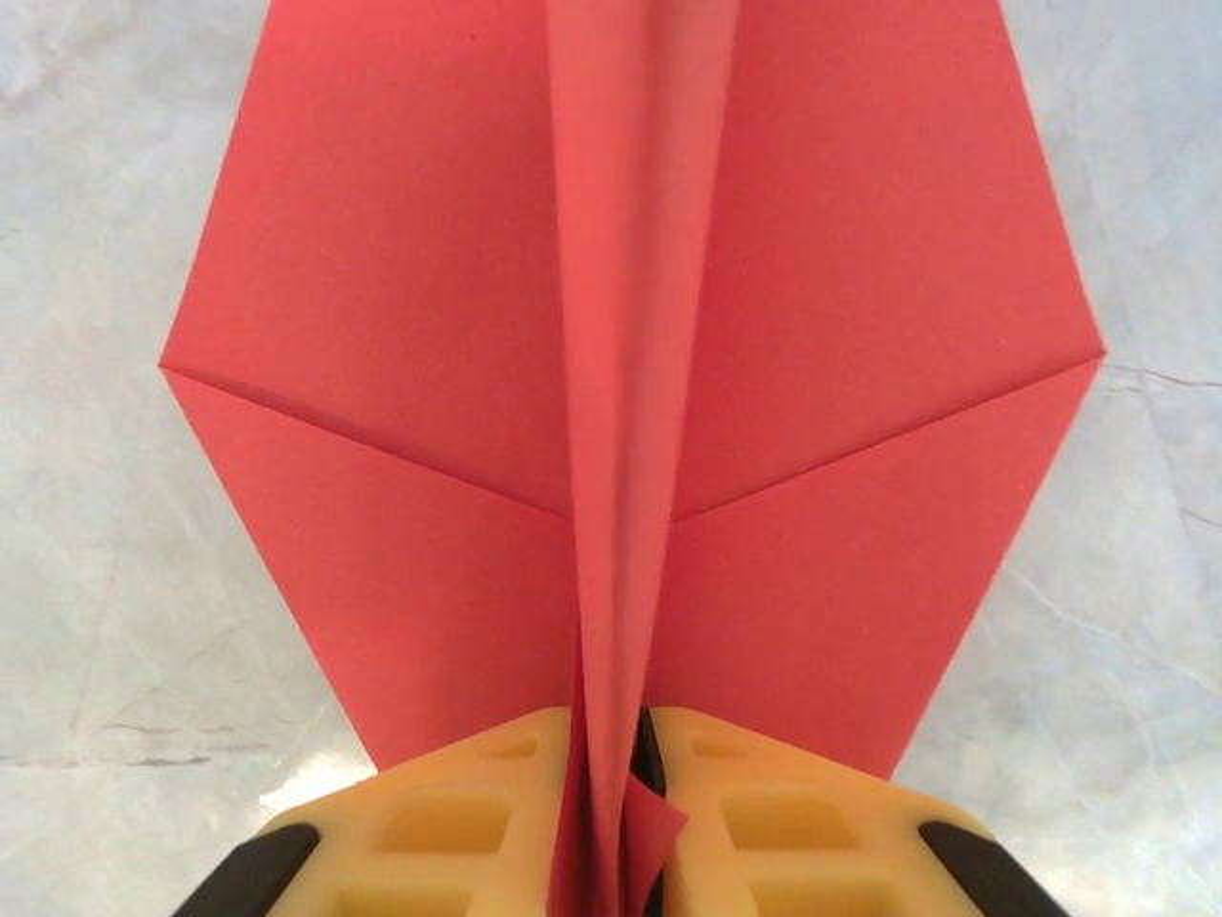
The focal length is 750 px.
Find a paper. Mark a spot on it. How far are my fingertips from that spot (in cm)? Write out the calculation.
Where the fingertips would meet: pixel (614, 744), depth ≈ 9.3 cm
Paper: pixel (592, 310), depth ≈ 8.1 cm
Ahead = object depth − fingertip depth = 8.1 − 9.3 = -1.2 cm
Right of the fingertips ≈ -0.2 cm
Down from the fingertips ≈ -5.1 cm
Distance = √(ahead² + right² + down²) = √((-1.2)² + (-0.2)² + (-5.1)²) = 5.2 cm
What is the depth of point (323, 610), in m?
0.09
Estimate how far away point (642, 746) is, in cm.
8.1
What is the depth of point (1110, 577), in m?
0.09
